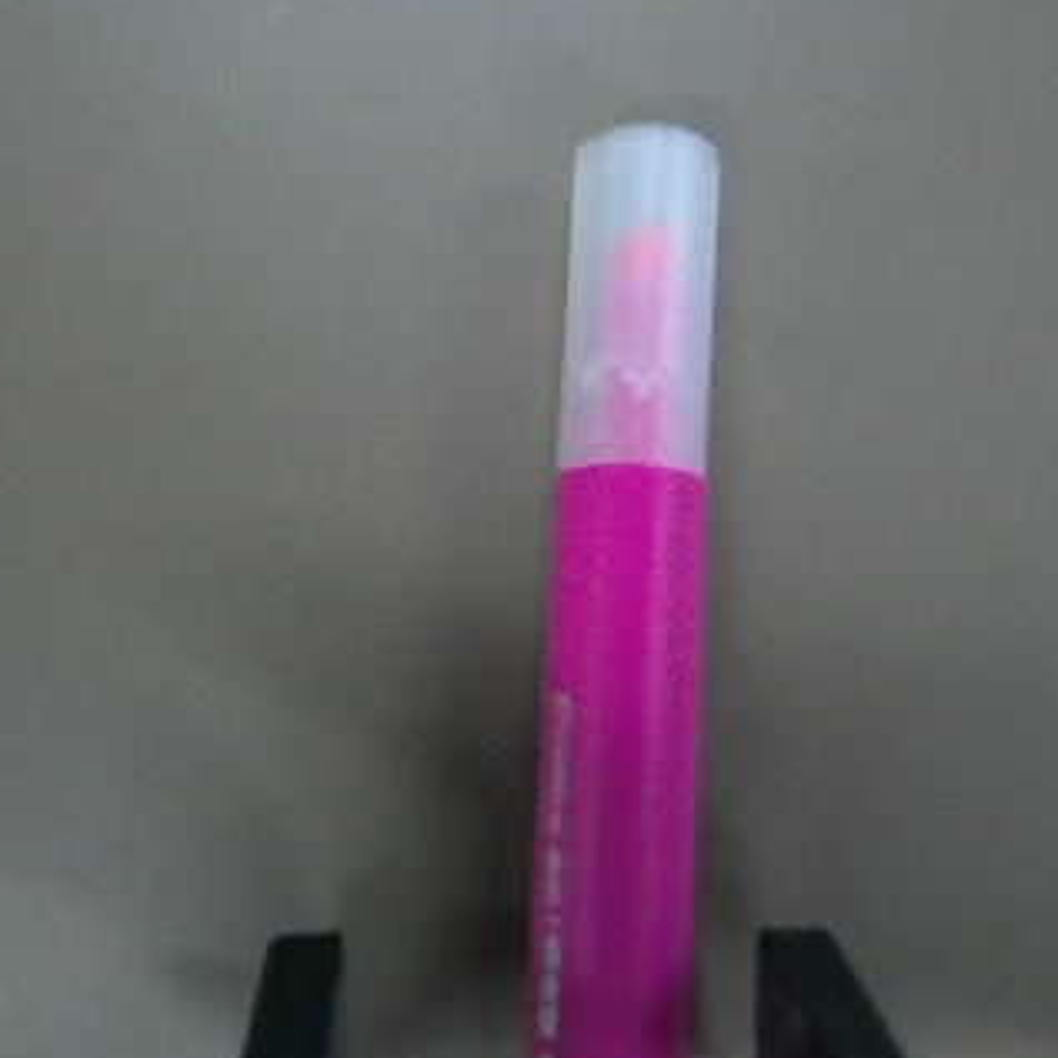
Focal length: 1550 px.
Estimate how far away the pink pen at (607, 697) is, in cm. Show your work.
True size: about 1.6 cm
Endpoints: (541, 695), (698, 701)
Apparent size = sqrt((698 - 541)^2 + (701 - 695)^2) = 157 px
Distance = focal length * true size / apparent size = 1550 * 1.6 / 157 = 15.8 cm
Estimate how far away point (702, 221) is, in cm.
16.4
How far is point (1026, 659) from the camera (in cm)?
16.5
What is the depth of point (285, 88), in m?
0.17
